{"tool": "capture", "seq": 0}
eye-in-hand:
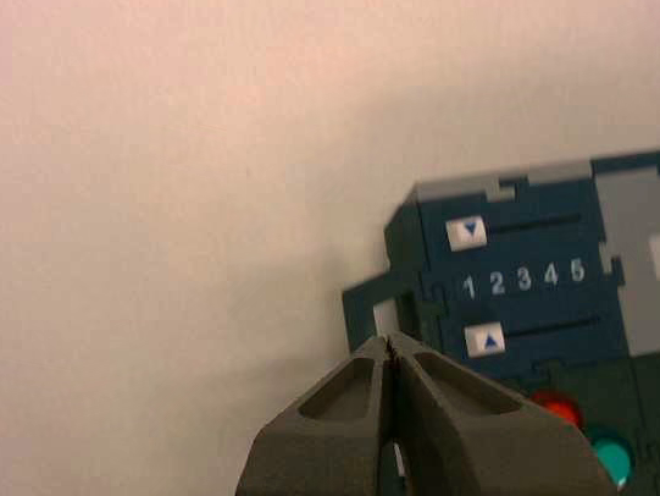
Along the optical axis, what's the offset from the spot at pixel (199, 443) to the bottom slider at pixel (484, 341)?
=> approx. -0.083 m
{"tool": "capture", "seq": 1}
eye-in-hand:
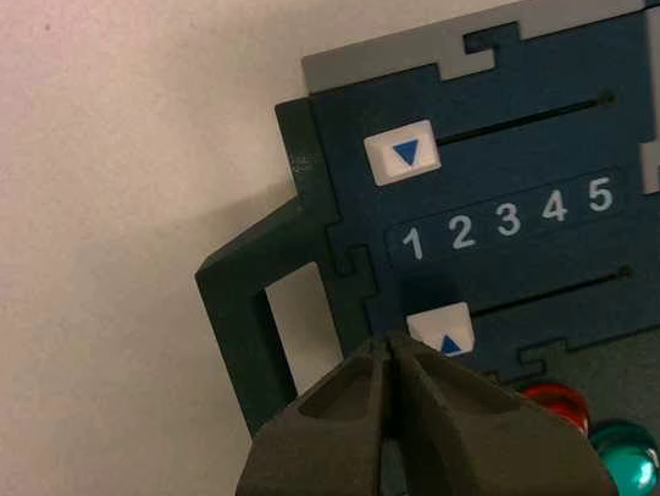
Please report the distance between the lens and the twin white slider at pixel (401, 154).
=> approx. 0.139 m
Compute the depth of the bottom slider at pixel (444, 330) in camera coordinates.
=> approx. 0.159 m
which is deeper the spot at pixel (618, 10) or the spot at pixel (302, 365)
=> the spot at pixel (302, 365)
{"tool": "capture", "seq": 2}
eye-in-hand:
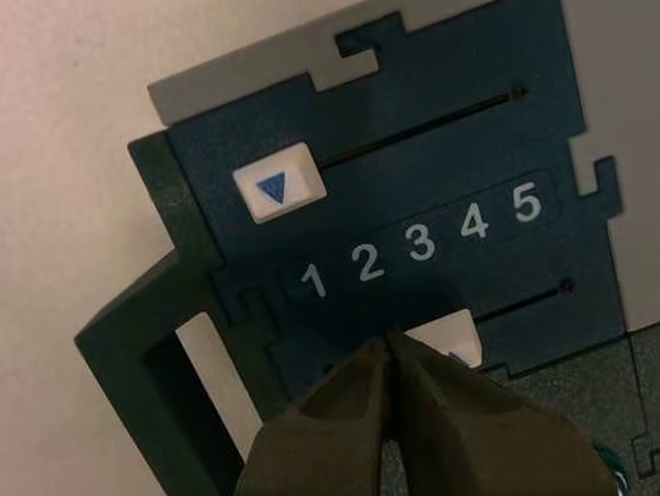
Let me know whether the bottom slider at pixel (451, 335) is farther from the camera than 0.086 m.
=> yes
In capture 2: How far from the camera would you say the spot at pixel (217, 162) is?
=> approx. 0.131 m
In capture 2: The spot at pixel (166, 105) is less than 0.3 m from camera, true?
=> yes
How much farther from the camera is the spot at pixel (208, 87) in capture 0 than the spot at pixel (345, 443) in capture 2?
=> 0.300 m
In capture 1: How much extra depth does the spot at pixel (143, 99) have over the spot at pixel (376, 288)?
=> approx. 0.067 m
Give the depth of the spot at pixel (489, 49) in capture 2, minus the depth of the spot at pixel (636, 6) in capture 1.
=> -0.021 m
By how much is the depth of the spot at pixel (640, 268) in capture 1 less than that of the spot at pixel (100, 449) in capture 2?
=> 0.087 m
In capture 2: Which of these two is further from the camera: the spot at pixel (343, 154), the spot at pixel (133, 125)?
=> the spot at pixel (133, 125)
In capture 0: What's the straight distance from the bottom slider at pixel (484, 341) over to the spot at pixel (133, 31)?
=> approx. 0.320 m
